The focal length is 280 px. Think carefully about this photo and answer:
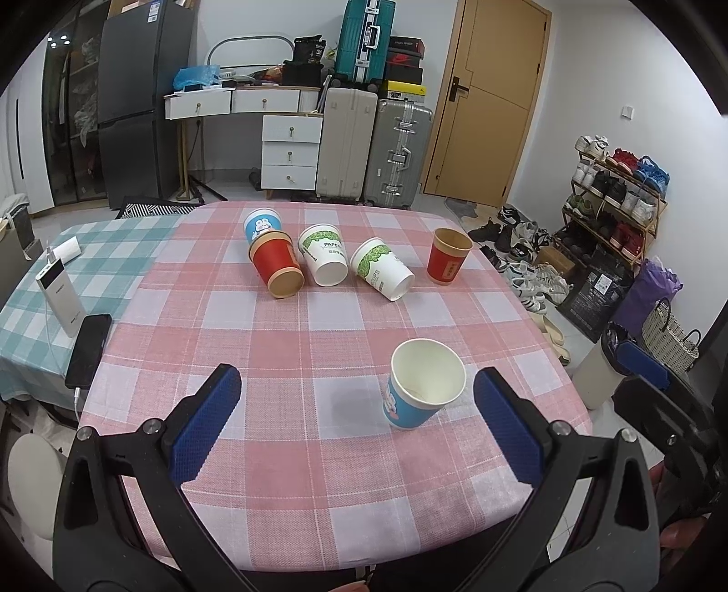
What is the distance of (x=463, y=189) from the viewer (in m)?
2.666

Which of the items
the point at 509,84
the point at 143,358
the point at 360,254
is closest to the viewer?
the point at 143,358

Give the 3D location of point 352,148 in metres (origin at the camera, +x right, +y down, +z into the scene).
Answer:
(-0.028, -0.921, 1.684)

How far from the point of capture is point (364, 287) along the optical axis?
18.92 inches

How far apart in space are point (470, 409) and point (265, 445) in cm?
25.3

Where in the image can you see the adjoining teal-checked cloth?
(105, 269)

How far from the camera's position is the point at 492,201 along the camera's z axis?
2.819m

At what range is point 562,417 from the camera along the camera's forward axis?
12.03 inches

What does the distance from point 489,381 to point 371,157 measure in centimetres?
187.1

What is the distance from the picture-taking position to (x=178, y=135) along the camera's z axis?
163.5cm

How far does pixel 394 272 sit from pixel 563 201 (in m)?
2.639

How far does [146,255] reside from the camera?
61.1 centimetres

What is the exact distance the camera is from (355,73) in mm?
1407

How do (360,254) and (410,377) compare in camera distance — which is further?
(360,254)

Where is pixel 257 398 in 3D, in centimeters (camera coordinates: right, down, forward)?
(-11.7, 12.8, 29.7)

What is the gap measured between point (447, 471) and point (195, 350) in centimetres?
35.1

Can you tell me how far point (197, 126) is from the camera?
1.813m

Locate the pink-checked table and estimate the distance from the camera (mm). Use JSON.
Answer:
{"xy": [282, 460], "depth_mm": 244}
